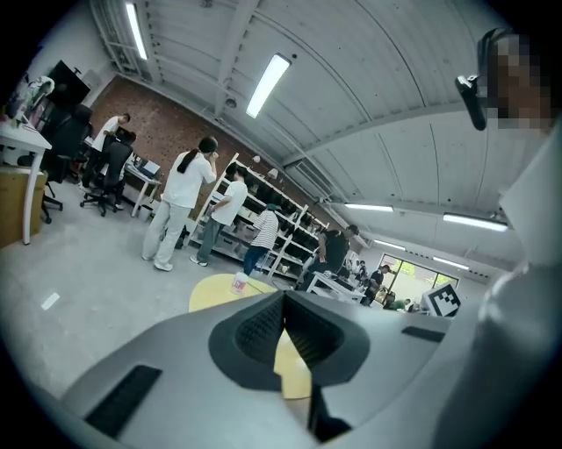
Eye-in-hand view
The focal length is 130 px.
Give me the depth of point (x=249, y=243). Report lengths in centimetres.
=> 271.0 centimetres
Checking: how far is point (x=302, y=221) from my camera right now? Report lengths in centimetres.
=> 338.6 centimetres
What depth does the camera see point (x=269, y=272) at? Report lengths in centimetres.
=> 312.0 centimetres
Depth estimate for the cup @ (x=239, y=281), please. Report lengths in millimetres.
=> 481 millimetres
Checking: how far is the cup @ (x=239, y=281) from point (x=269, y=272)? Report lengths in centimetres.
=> 279.4 centimetres
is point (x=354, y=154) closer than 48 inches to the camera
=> nope
